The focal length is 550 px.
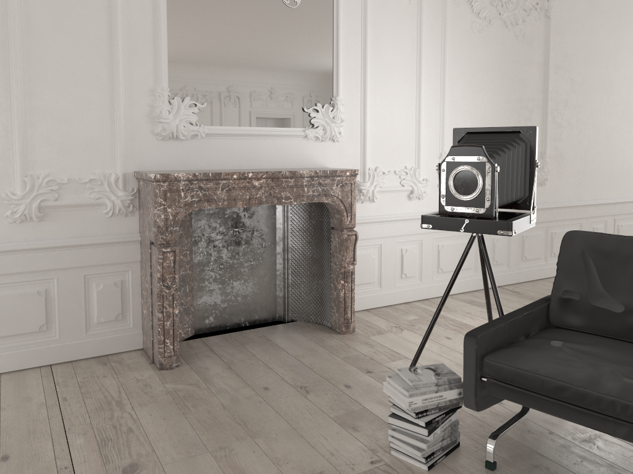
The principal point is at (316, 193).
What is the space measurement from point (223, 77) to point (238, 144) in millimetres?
500

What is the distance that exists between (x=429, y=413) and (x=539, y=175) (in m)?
3.94

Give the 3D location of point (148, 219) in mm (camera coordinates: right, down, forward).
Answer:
(-1080, 167, 3503)

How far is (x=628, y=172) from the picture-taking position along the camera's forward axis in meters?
6.55

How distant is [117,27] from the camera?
11.7 ft

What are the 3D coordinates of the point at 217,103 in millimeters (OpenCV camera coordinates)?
(-716, -650, 3970)

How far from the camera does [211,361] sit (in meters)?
3.57

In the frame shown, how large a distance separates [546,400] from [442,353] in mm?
1604

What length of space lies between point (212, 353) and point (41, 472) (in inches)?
57.2

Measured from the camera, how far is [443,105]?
501 centimetres

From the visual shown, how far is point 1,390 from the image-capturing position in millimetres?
3142

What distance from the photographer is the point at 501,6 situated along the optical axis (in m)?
5.32

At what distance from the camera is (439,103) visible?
5.01 metres

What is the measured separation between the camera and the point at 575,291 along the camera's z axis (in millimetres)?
2736

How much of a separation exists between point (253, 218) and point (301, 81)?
114cm

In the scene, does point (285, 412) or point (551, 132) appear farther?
point (551, 132)

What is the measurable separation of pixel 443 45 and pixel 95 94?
3033 millimetres

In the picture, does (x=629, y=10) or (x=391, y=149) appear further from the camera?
(x=629, y=10)

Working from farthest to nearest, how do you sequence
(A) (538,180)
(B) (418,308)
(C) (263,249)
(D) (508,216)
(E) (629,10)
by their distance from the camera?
(E) (629,10)
(A) (538,180)
(B) (418,308)
(C) (263,249)
(D) (508,216)

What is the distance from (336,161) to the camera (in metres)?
4.50

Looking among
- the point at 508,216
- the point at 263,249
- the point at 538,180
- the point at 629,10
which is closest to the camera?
the point at 508,216

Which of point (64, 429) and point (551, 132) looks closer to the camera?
point (64, 429)

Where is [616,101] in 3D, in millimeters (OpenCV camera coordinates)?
(3481, -1067, 6338)
